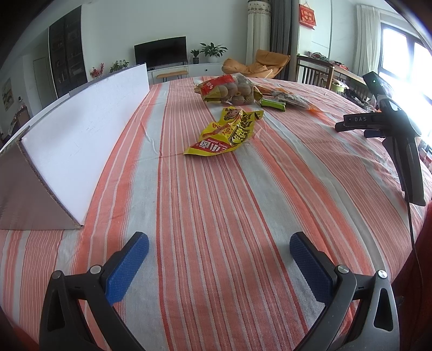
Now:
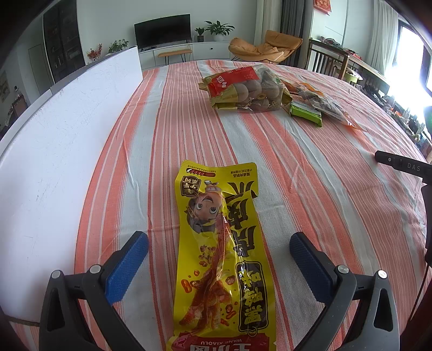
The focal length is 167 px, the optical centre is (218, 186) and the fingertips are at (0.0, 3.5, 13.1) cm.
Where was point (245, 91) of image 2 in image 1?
[225, 90]
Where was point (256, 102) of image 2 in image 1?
[235, 98]
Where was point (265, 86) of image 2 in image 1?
[240, 86]
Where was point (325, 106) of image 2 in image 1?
[288, 97]
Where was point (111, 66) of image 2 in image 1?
[123, 78]
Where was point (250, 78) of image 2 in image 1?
[229, 81]
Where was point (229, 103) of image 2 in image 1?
[214, 98]
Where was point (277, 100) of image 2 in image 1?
[250, 96]
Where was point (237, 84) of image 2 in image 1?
[220, 85]
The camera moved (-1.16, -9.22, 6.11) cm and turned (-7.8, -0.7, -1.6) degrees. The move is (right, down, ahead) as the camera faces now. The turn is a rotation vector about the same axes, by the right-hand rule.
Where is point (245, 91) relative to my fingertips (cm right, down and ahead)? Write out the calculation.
Match in image 1: (225, 90)
Lens distortion: too large to triangulate
Depth by eye ≈ 18.0 cm
Right of the camera ≈ 3.3 cm
Down from the camera ≈ -11.6 cm
Offset = (right, down, depth) − fingertips = (3.3, -11.6, 18.0) − (0.0, 3.5, 13.1) = (3.3, -15.1, 4.9) cm
Between the fingers? no
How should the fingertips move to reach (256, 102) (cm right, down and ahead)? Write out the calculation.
Match in image 1: (235, 98)
Lens distortion: too large to triangulate
Depth by eye ≈ 19.9 cm
Right of the camera ≈ 5.1 cm
Down from the camera ≈ -11.2 cm
Offset = (right, down, depth) − fingertips = (5.1, -11.2, 19.9) − (0.0, 3.5, 13.1) = (5.1, -14.7, 6.8) cm
Between the fingers? no
